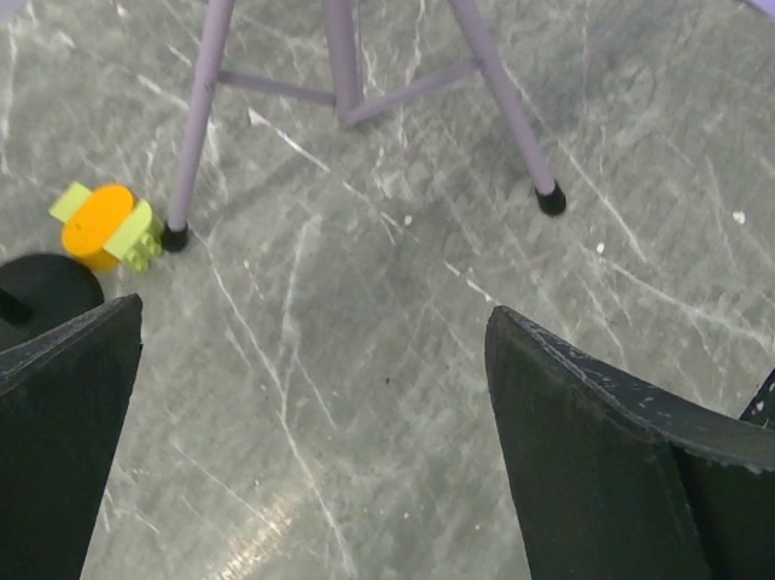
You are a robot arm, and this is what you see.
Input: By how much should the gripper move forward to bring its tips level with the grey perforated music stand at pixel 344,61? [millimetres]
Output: 283
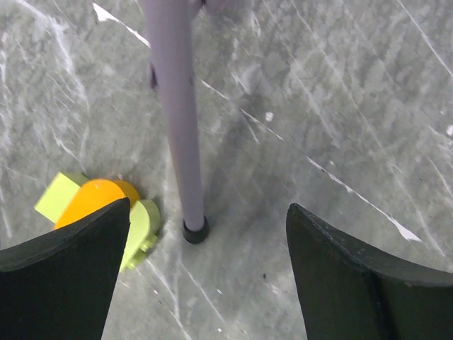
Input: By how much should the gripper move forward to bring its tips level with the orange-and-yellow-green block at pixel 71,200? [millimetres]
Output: 37
